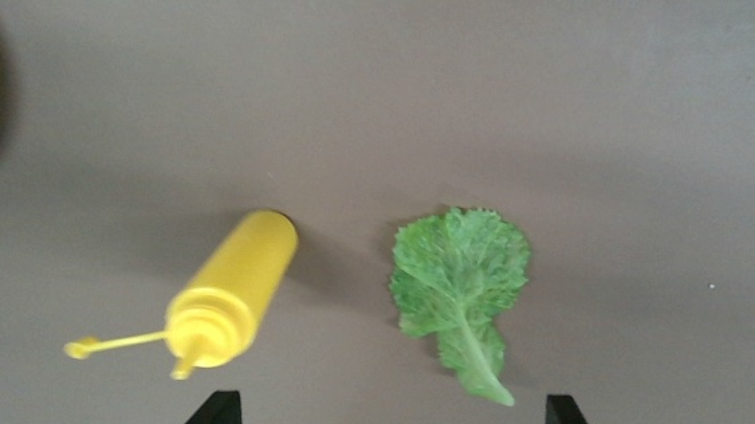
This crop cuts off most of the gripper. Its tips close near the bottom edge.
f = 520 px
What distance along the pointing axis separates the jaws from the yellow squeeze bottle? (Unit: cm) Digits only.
12.6
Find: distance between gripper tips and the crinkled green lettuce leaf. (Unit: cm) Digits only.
24.9
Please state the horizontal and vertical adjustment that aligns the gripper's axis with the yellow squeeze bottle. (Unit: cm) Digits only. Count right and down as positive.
(-9.7, -0.4)
